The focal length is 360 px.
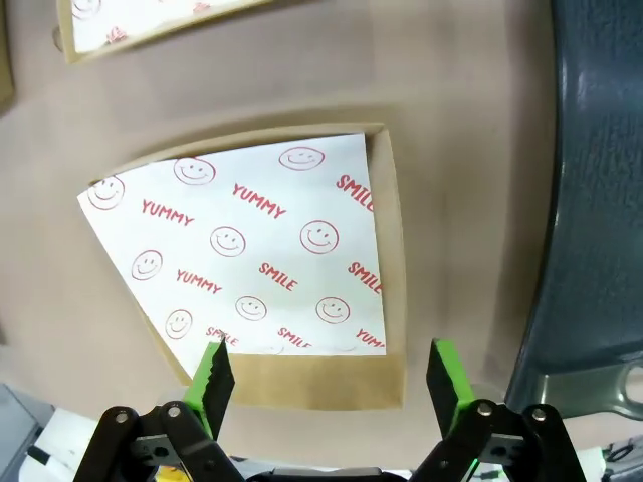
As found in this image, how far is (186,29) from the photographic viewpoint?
12.8 centimetres

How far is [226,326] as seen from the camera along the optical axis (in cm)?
20.2

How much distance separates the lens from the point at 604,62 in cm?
10.3

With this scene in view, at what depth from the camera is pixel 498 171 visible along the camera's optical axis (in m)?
0.14

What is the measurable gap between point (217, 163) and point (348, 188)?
0.179 ft

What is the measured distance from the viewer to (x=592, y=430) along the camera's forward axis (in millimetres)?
216

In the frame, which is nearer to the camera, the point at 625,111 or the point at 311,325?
the point at 625,111

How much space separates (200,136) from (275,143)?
1.68 inches

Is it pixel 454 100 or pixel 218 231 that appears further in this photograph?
pixel 218 231

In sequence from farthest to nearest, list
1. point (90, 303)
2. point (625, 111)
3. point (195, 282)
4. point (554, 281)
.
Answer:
point (90, 303), point (195, 282), point (554, 281), point (625, 111)

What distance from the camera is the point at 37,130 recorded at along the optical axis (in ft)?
0.53

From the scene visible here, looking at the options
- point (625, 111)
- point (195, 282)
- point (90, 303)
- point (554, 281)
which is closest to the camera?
point (625, 111)

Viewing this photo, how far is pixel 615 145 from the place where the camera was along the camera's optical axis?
118mm

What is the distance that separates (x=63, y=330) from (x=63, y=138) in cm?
17.4

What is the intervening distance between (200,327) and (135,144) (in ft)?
0.35

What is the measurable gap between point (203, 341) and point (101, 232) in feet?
0.30

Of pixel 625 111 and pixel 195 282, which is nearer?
pixel 625 111

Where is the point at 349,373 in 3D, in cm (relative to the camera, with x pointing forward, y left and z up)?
(19.6, -1.3, -6.9)

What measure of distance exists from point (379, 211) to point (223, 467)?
11.8cm

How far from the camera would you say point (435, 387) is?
0.394ft

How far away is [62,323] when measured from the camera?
24.2 cm

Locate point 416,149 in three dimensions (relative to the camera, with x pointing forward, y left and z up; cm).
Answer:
(14.2, -3.7, 4.1)

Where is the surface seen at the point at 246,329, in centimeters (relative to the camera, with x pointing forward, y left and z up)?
(20.2, 4.6, -4.6)
